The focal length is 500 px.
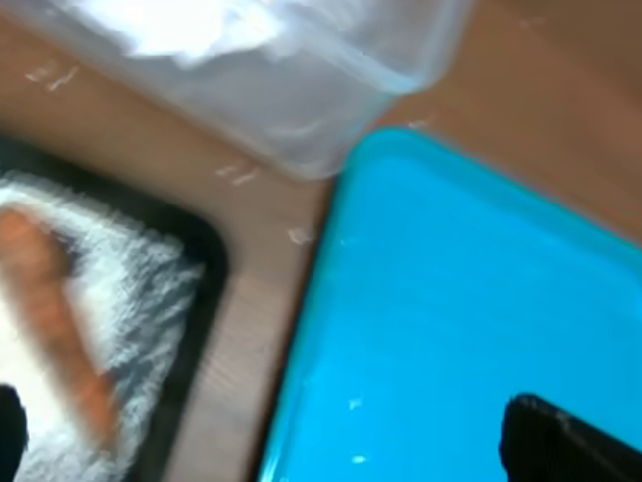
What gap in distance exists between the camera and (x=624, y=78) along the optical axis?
1.723ft

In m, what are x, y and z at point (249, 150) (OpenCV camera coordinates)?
(-0.045, -0.056, 0.310)

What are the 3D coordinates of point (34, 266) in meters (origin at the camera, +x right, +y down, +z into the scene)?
(-0.127, 0.011, 0.209)

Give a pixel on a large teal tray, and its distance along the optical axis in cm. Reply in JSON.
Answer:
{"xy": [496, 312], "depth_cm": 35.6}

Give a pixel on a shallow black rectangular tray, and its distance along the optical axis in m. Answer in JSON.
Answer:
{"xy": [182, 234], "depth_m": 0.255}

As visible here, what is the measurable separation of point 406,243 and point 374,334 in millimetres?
68

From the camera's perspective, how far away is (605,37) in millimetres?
499

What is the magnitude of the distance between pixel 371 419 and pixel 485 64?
319 mm

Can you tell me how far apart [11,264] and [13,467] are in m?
0.147

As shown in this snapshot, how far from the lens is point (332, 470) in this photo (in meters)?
0.269

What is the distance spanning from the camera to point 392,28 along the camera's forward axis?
312 mm

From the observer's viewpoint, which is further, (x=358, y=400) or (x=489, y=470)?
(x=489, y=470)

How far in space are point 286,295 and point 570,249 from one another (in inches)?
9.56

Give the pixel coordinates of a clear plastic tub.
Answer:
[364,64]

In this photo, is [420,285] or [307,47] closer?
[307,47]

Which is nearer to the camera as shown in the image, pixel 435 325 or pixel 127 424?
pixel 127 424

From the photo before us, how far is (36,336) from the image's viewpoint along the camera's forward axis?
207 mm

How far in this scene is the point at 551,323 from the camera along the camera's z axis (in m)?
0.376

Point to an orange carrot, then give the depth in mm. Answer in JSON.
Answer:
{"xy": [56, 320], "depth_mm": 207}

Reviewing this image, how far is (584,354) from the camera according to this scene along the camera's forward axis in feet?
1.247

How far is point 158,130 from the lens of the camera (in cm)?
28.8
